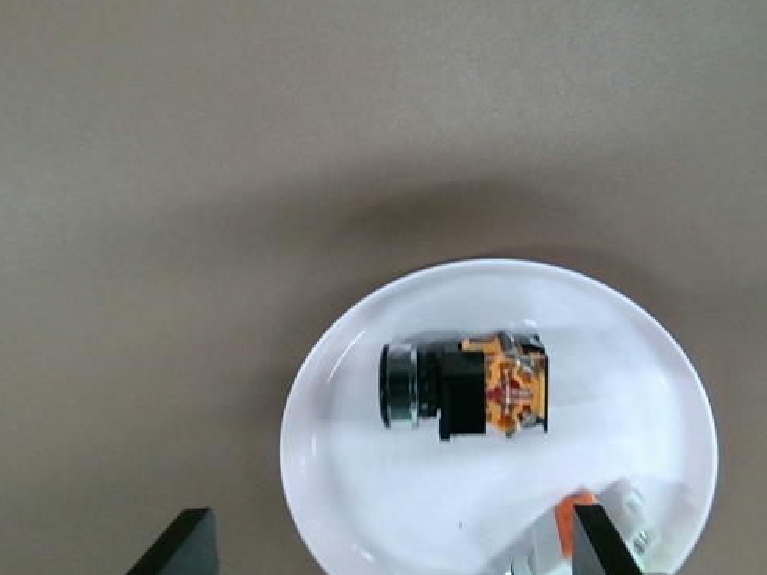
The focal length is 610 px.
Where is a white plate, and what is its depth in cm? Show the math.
Pixel: (410, 519)
Opposite edges: (326, 571), (666, 331)
Size in pixels = √((666 − 326)² + (571 − 331)²) = 416 px
True size ≈ 18.6 cm
Distance = focal length × true size / size in pixels = 610 × 18.6 / 416 = 27.3 cm
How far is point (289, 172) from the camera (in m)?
0.252
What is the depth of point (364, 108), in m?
0.243
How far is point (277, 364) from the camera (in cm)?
27.5
